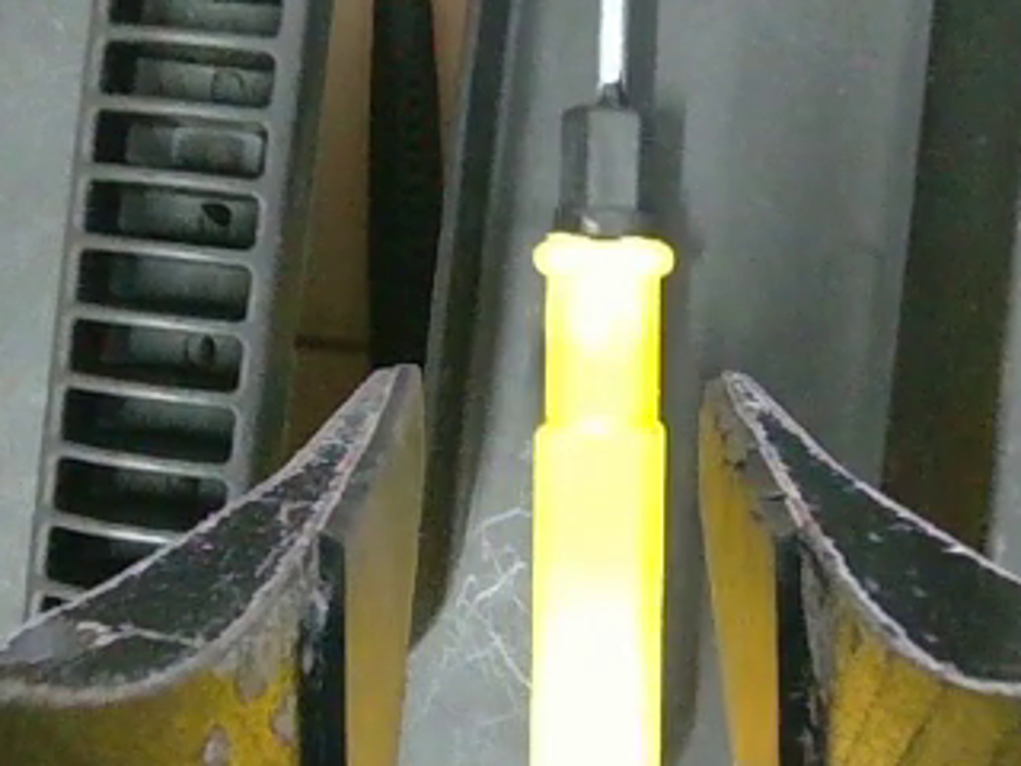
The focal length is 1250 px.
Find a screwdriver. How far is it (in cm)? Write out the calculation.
Pixel: (601, 448)
Endpoints: (546, 301), (658, 302)
Span in the image = sqrt((658 - 546)^2 + (302 - 301)^2) = 112 px
Physical span ≈ 1.5 cm
Depth = focal length * physical span / span in the image = 1250 * 1.5 / 112 = 16.7 cm
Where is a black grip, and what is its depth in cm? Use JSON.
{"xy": [403, 1], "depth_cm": 16.5}
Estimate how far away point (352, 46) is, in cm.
15.4
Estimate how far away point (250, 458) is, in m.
0.139
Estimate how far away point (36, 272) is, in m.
0.198
